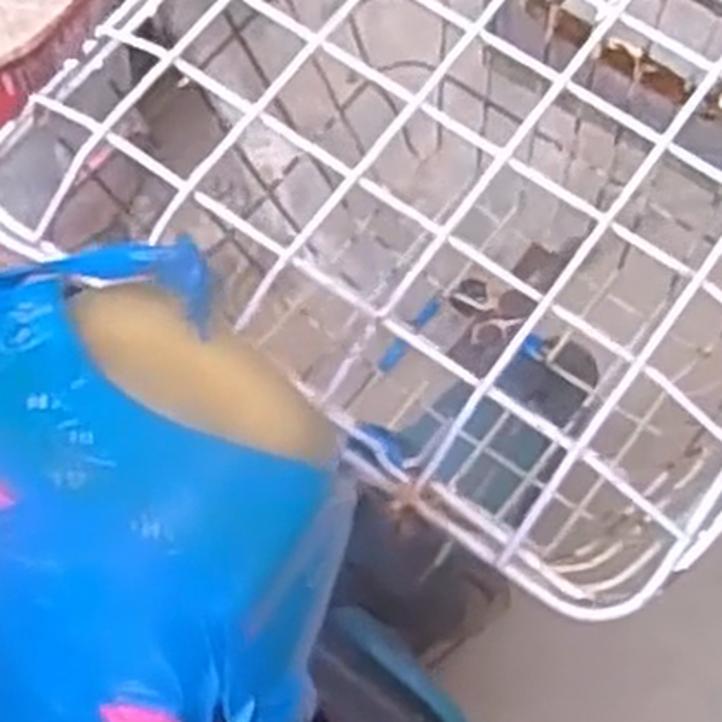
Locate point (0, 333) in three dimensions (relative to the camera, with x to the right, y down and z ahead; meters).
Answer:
(-0.099, -0.008, 0.362)

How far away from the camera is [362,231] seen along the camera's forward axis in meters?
0.82

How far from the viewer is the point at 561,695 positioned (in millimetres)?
1234

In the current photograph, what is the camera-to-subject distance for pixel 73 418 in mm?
341

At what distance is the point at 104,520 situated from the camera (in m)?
0.33

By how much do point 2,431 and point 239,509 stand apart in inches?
2.51

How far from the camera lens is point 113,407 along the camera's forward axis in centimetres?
34.9

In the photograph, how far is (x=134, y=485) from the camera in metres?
0.34

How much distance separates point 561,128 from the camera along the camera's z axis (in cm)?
72.9

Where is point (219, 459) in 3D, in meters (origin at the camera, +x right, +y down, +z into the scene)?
(-0.038, 0.027, 0.351)

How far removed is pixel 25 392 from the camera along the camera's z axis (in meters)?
0.34

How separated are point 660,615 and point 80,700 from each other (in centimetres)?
108.6

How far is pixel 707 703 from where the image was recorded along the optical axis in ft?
4.13

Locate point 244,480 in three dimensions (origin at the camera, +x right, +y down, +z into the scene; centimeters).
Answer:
(-3.1, 3.2, 35.0)

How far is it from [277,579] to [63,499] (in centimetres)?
6.2
